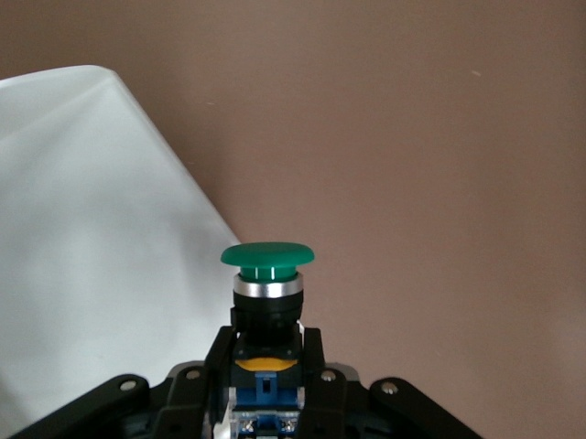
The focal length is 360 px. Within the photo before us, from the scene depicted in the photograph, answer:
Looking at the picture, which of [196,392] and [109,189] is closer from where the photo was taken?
[196,392]

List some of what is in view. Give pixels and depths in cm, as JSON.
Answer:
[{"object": "button", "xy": [268, 265], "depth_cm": 13.7}, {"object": "white drawer", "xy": [82, 230], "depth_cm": 25.7}]

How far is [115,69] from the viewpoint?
334 mm

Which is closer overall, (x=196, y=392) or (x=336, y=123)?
(x=196, y=392)

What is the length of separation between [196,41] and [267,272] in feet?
0.985

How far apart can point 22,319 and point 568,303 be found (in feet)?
1.783

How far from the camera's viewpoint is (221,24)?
0.352 meters

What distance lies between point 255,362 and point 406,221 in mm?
290

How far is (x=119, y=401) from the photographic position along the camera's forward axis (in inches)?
4.04

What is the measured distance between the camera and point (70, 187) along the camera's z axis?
25.6 centimetres

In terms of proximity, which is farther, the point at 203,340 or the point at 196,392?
the point at 203,340

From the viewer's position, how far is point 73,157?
0.257 metres

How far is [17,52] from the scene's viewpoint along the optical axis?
319 mm

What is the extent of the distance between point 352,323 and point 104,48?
0.364 metres

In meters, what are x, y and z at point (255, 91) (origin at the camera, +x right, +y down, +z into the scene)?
(-0.040, -0.130, 0.357)

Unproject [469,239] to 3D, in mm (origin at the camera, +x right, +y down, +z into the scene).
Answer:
(195, 20, 395)

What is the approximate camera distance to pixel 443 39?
1.291 ft

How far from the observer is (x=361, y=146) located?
37.5 cm
